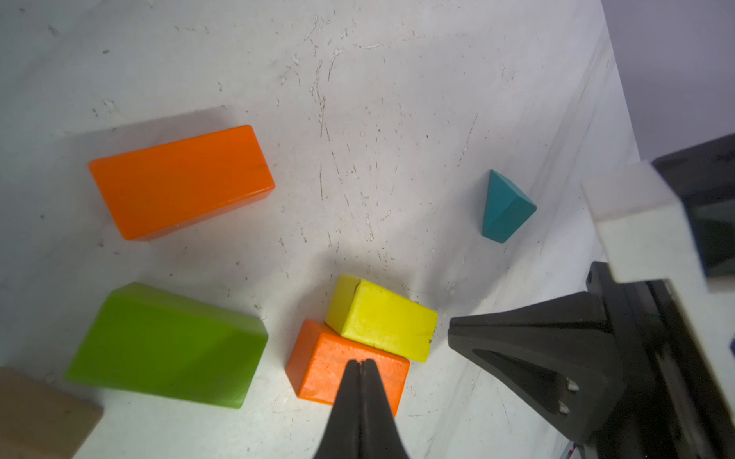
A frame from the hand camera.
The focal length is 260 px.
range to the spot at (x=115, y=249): 0.117 m.
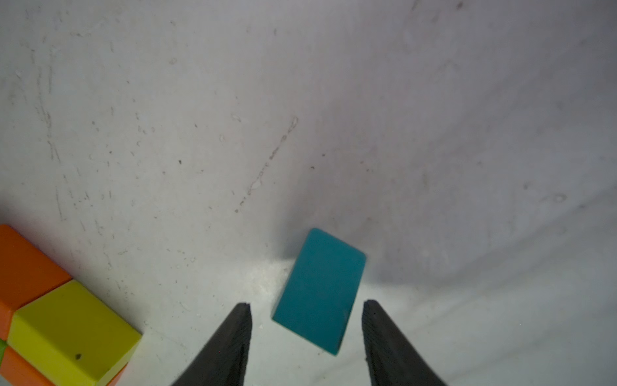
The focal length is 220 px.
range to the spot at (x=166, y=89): 0.105 m.
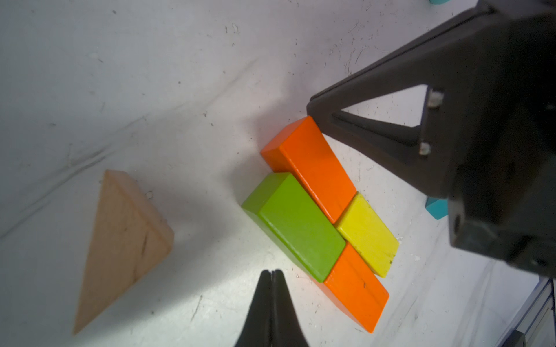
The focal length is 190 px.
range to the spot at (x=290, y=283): 0.142 m.
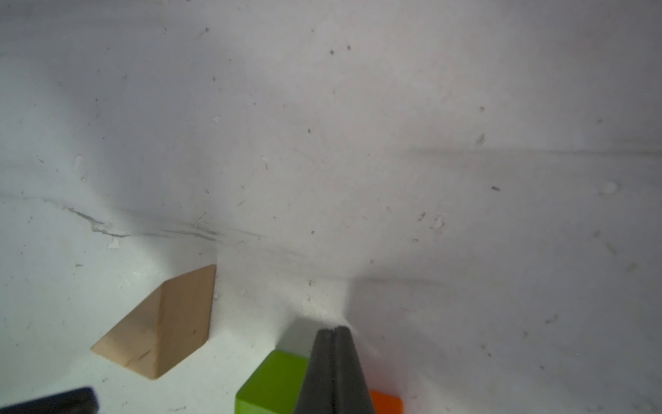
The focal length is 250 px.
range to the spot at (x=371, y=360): 0.109 m.
